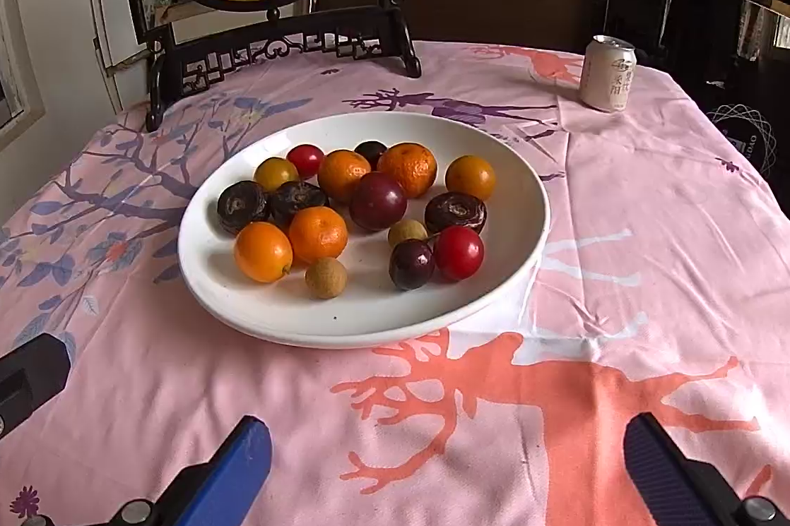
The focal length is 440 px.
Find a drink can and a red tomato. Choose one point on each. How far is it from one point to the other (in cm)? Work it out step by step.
Drink can: pixel (611, 60), depth ≈ 43.7 cm
Red tomato: pixel (458, 251), depth ≈ 25.3 cm
Difference in the image plane ≈ 31.6 cm
Depth difference = 43.7 - 25.3 = 18.4 cm
Straight-line distance = sqrt(difference in the image plane^2 + depth difference^2) = sqrt(31.6^2 + 18.4^2) = 36.6 cm
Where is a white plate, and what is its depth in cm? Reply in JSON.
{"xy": [372, 311], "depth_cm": 25.0}
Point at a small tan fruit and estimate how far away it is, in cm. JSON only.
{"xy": [324, 277], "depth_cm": 24.3}
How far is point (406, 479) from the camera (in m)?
0.192
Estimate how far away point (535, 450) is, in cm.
20.0
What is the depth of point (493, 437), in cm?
20.5
